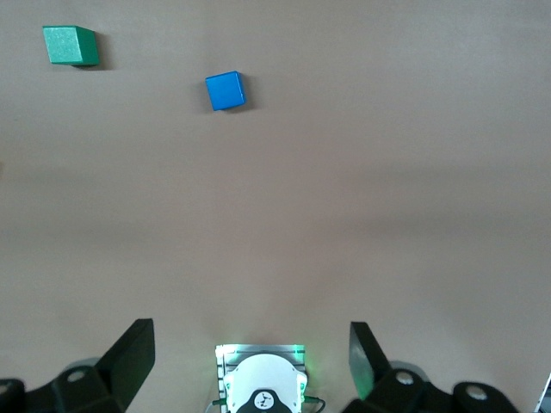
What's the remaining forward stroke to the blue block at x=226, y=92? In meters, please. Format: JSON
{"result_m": 0.371}
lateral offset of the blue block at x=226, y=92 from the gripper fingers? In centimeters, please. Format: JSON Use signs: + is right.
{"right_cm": -6.3}
